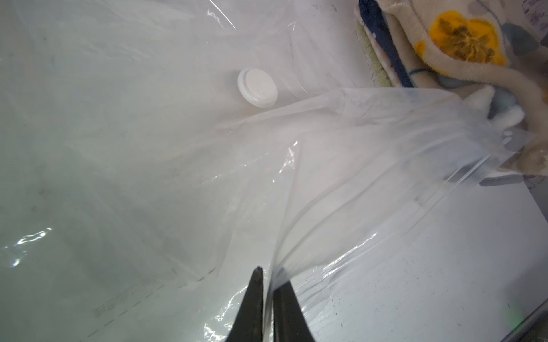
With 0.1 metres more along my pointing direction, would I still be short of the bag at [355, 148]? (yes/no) Yes.
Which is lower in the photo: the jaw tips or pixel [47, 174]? The jaw tips.
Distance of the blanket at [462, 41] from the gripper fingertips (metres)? ~0.413 metres.
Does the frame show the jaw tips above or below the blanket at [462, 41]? Below.
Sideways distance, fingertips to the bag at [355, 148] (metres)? Right by 0.130 metres.
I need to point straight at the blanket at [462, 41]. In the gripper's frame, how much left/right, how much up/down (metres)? Right by 0.286 metres, up by 0.118 metres.
